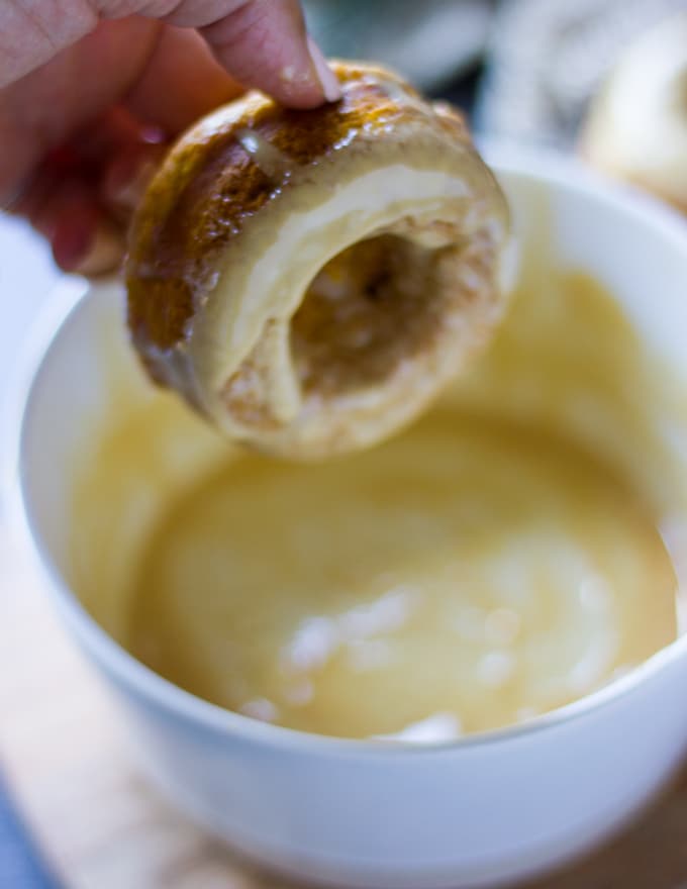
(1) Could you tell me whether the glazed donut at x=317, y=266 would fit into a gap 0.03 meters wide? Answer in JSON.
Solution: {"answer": false}
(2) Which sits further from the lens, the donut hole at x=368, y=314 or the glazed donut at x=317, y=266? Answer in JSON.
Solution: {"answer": "donut hole"}
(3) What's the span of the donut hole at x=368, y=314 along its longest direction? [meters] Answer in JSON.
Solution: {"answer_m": 0.041}
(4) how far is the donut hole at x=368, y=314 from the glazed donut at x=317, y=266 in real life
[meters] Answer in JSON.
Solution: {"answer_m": 0.048}
